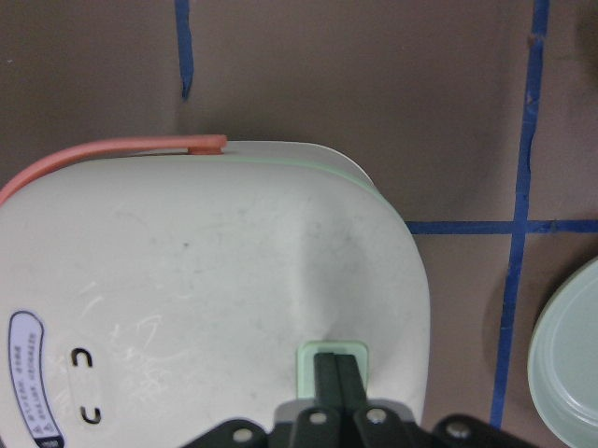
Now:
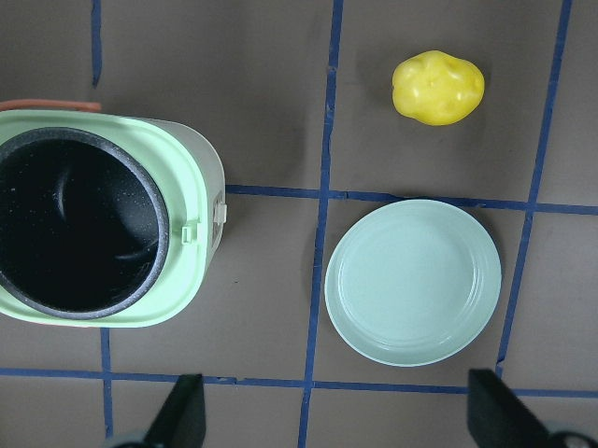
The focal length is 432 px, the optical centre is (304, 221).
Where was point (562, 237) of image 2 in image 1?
out of view
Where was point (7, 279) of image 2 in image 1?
out of view
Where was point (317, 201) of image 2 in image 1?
[509, 237]
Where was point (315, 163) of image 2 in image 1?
[507, 183]
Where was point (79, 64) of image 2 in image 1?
[163, 70]
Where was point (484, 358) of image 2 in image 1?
out of view
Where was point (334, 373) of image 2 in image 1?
out of view
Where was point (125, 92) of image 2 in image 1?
[228, 104]
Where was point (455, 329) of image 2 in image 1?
out of view
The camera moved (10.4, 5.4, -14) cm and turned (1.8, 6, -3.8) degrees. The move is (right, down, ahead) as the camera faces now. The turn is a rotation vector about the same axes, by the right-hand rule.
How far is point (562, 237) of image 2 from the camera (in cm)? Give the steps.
Match in image 1: out of view, so can't triangulate
Estimated depth ≈ 49.7 cm
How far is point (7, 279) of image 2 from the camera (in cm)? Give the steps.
Match in image 1: out of view, so can't triangulate
Estimated depth ≈ 29.4 cm
